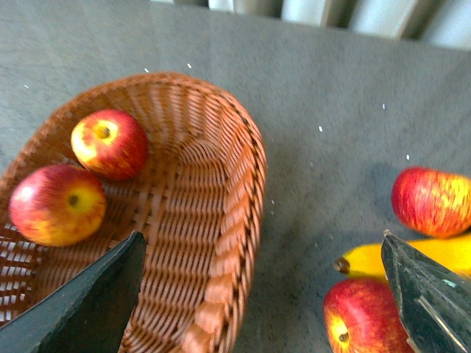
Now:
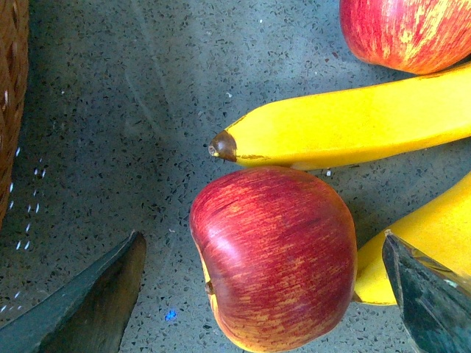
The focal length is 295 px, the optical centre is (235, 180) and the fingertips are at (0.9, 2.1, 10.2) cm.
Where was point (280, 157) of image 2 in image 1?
[371, 273]
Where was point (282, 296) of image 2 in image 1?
[388, 334]
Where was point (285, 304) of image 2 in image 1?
[390, 339]
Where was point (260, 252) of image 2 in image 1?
[376, 313]
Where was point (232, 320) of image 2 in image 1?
[363, 347]
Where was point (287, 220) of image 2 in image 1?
[386, 300]
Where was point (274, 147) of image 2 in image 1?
[368, 267]
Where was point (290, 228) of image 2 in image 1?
[388, 304]
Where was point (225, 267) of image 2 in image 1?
[359, 320]
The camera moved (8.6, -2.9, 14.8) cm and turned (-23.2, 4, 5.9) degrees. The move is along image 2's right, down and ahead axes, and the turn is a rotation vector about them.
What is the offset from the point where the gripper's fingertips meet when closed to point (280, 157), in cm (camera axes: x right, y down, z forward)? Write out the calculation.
Match in image 1: (371, 273)
Lens distortion: small
Without the rotation = (371, 273) rotated by (23.2, -4, -5.9) degrees = (345, 137)
Shift in x = 345 - 280 = 65 px
Pixels from centre = 345 - 235 = 110 px
Depth = (focal length * move right - pixels from centre * move ahead) / shift = (295 * 8.6 - 110 * 14.8) / 65 = (2537 - 1628) / 65 = 909 / 65 = 14.0 cm
Right of the camera = (x - centre x) * depth / focal length = (280 - 235) * 14.0 / 295 = 2.1 cm
Down from the camera = (y - centre y) * depth / focal length = (157 - 180) * 14.0 / 295 = -1.1 cm
Offset = (right, down, depth) - fingertips = (2.1, -1.1, 14.0) - (0.9, 2.1, 10.2) = (1.2, -3.2, 3.8) cm
Between the fingers? no
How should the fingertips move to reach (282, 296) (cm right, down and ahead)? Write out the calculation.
Match in image 1: (388, 334)
Lens distortion: small
Without the rotation = (388, 334) rotated by (23.2, -4, -5.9) degrees = (356, 187)
Shift in y = 187 - 296 = -109 px
Pixels from centre = 187 - 180 = 7 px
Depth = (focal length * move down - pixels from centre * move ahead) / shift = (295 * (-2.9) - 7 * 14.8) / (-109) = (-855.5 - 103.6) / (-109) = -959.1 / (-109) = 8.8 cm
Right of the camera = (x - centre x) * depth / focal length = (282 - 235) * 8.8 / 295 = 1.4 cm
Down from the camera = (y - centre y) * depth / focal length = (296 - 180) * 8.8 / 295 = 3.5 cm
Offset = (right, down, depth) - fingertips = (1.4, 3.5, 8.8) - (0.9, 2.1, 10.2) = (0.5, 1.4, -1.4) cm
Between the fingers? yes
